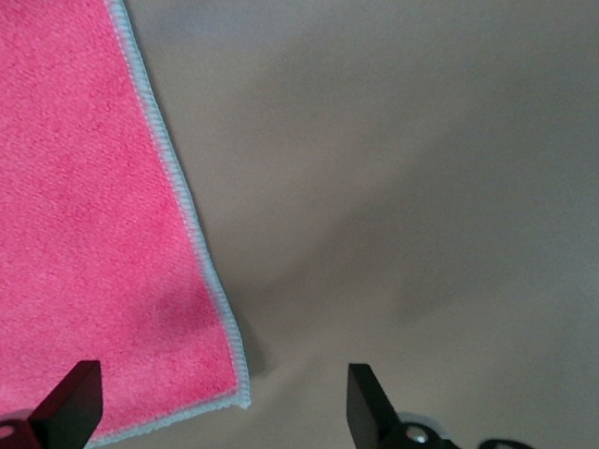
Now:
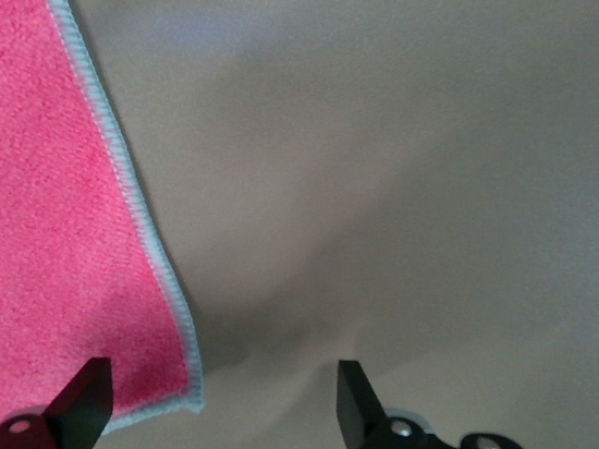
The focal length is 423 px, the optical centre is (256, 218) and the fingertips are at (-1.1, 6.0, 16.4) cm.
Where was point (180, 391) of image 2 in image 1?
[230, 391]
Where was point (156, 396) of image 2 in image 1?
[210, 395]
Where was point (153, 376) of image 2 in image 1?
[206, 378]
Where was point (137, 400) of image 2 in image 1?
[194, 398]
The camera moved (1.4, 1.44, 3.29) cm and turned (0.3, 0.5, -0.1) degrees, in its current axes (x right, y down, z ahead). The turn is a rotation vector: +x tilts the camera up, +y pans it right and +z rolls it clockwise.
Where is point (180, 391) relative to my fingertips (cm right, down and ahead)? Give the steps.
Same point in image 1: (230, 391)
Lens distortion: small
Corrected for the turn = (230, 391) rotated by (-0.3, -0.5, 0.1) degrees = (226, 394)
Parallax in x = 226 − 180 = 46 px
Pixels from centre = 226 − 256 = -30 px
Depth = (focal length × move right − pixels from centre × move ahead) / parallax = (423 × 1.4 − (-30) × 3.29) / 46 = (592.2 − (-98.7)) / 46 = 690.9 / 46 = 15.0 cm
Right of the camera = (x − centre x) × depth / focal length = (180 − 256) × 15.0 / 423 = -2.7 cm
Down from the camera = (y − centre y) × depth / focal length = (391 − 218) × 15.0 / 423 = 6.1 cm
From the fingertips = (right, down, depth) − fingertips = (-2.7, 6.1, 15.0) − (-1.1, 6.0, 16.4) = (-1.6, 0.1, -1.4) cm
Is that point where the fingertips would close? yes
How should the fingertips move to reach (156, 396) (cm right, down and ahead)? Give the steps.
Same point in image 1: (210, 395)
Lens distortion: small
Corrected for the turn = (210, 395) rotated by (-0.3, -0.5, 0.1) degrees = (206, 398)
Parallax in x = 206 − 156 = 50 px
Pixels from centre = 206 − 256 = -50 px
Depth = (focal length × move right − pixels from centre × move ahead) / parallax = (423 × 1.4 − (-50) × 3.29) / 50 = (592.2 − (-164.5)) / 50 = 756.7 / 50 = 15.1 cm
Right of the camera = (x − centre x) × depth / focal length = (156 − 256) × 15.1 / 423 = -3.6 cm
Down from the camera = (y − centre y) × depth / focal length = (396 − 218) × 15.1 / 423 = 6.4 cm
From the fingertips = (right, down, depth) − fingertips = (-3.6, 6.4, 15.1) − (-1.1, 6.0, 16.4) = (-2.5, 0.4, -1.3) cm
Is that point where the fingertips would close? maybe
